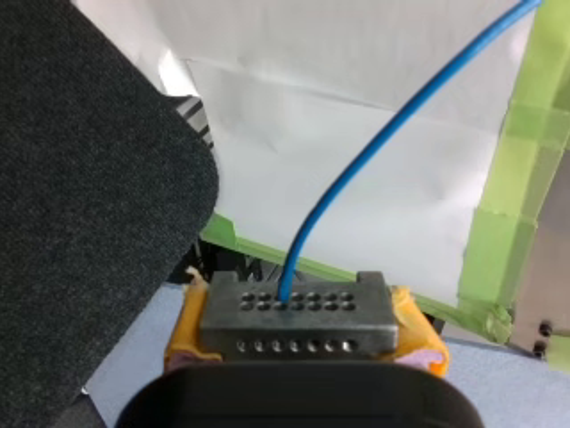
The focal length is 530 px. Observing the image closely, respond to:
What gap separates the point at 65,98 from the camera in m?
0.447

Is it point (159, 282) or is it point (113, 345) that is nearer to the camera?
point (113, 345)

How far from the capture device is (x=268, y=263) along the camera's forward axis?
1.136m

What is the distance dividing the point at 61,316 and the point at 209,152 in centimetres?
20.6

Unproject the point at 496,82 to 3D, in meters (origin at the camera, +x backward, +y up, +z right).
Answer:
(-0.329, 0.079, 0.128)

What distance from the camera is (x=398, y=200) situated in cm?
43.0

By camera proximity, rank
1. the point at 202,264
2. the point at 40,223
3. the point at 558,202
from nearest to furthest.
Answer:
the point at 558,202 < the point at 40,223 < the point at 202,264

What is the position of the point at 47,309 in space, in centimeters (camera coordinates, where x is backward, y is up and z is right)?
(-41.2, -7.3, -18.2)

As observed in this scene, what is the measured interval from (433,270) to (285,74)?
207mm

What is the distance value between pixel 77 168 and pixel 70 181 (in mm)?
13

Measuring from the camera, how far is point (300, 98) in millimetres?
430

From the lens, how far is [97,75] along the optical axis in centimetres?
47.0

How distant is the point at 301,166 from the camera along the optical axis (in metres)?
0.474

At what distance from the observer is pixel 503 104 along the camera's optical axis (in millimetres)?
335

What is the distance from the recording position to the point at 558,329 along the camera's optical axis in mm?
437

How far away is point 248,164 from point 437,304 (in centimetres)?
22.0

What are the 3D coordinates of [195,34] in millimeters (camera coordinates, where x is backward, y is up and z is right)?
(-454, 149, -75)

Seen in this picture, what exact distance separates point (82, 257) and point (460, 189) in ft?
0.980

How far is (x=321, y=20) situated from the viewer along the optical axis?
373 mm

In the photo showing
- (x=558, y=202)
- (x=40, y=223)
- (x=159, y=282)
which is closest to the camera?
(x=558, y=202)

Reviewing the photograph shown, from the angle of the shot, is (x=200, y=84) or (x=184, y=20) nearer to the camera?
(x=184, y=20)

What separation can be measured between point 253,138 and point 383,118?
14.1cm
